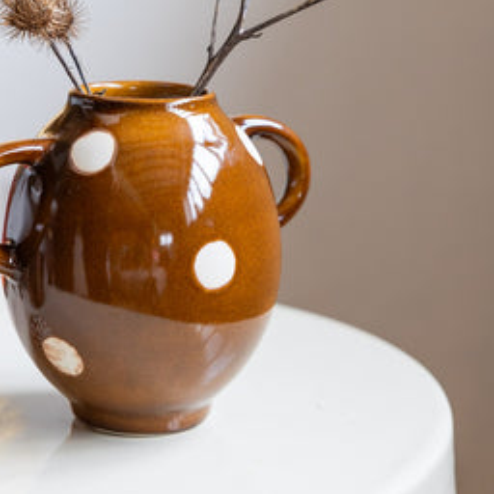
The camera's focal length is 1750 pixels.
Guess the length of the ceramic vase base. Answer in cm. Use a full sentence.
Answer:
The length of the ceramic vase base is about 6.5 cm.
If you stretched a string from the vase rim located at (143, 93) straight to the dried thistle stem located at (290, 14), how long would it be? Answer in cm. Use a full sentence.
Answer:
Measured in 3D, the distance from the vase rim located at (143, 93) to the dried thistle stem located at (290, 14) is 10.3 cm.
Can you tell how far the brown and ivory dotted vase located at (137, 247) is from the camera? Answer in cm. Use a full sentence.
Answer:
From the lens, the brown and ivory dotted vase located at (137, 247) is about 84.3 cm away.
